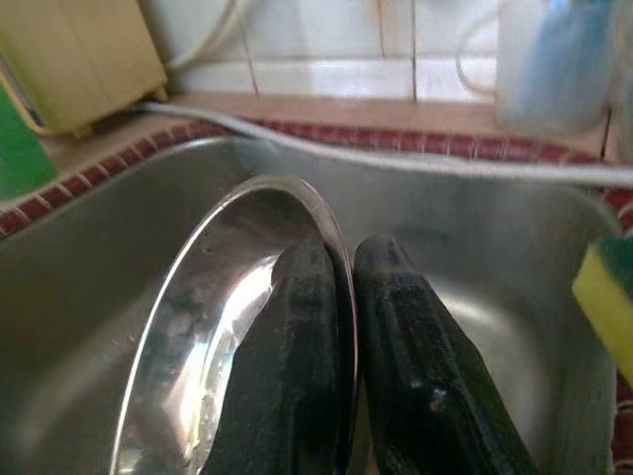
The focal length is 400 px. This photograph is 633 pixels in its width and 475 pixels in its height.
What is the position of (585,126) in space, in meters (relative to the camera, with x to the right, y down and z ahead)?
(0.166, -0.066, 0.244)

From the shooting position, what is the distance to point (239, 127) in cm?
37.0

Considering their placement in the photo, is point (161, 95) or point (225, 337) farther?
point (161, 95)

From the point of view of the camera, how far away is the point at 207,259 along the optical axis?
0.193 meters

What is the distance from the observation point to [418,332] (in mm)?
63

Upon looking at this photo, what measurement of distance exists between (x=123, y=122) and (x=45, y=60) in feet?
0.306

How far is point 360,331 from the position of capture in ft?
0.250

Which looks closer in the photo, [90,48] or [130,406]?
[130,406]

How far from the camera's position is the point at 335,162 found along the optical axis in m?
0.320

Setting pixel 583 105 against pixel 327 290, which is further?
pixel 583 105

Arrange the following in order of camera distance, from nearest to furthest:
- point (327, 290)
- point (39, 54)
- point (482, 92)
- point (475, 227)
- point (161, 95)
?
1. point (327, 290)
2. point (475, 227)
3. point (482, 92)
4. point (39, 54)
5. point (161, 95)

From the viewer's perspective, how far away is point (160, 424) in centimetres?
18.4

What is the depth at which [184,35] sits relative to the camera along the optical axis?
453 mm

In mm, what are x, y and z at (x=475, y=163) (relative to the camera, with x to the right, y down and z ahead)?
(102, -44, 252)

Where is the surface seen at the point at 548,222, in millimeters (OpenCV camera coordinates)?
(140, -6, 237)

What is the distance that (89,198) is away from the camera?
0.351 meters

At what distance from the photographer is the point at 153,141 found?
395mm

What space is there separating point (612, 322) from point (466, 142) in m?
0.169

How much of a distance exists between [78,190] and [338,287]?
1.112 feet

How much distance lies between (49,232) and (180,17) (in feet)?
0.894

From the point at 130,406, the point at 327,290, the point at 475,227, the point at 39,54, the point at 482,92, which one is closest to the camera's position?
the point at 327,290

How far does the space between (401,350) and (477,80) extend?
30.8 centimetres

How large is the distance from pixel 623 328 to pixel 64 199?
380 millimetres
